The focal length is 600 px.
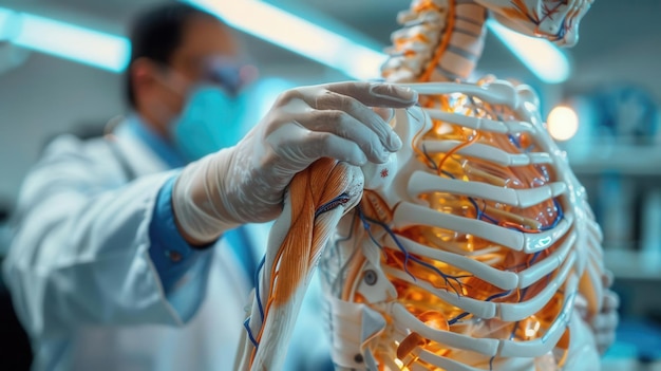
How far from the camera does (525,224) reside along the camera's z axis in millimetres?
610

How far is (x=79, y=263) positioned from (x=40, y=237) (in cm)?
20

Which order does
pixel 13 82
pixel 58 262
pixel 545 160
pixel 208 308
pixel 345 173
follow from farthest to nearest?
pixel 13 82 → pixel 208 308 → pixel 58 262 → pixel 545 160 → pixel 345 173

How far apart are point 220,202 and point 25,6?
3130 millimetres

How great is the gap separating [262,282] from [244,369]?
0.26 feet

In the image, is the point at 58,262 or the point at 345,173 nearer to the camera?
the point at 345,173

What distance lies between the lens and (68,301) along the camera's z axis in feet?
3.88

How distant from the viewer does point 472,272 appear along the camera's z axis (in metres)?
0.58

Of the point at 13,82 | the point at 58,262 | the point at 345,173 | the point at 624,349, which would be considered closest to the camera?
the point at 345,173

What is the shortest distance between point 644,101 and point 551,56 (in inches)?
17.9

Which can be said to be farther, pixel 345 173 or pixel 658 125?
pixel 658 125

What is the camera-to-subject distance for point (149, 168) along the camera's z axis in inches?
63.7

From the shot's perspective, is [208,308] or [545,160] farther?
[208,308]

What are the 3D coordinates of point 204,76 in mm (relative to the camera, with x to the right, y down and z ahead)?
(-362, -312, 1715)

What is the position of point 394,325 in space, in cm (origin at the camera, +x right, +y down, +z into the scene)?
(7, 14, 62)

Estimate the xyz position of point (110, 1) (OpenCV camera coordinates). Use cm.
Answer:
(-132, -110, 359)

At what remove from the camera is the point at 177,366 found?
1.43m

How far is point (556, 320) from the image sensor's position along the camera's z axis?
0.64 m

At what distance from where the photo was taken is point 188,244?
87 centimetres

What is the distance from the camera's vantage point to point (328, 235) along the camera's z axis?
1.75 ft

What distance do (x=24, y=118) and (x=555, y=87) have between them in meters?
3.80

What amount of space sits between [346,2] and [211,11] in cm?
133

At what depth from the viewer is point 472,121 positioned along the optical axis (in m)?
0.62
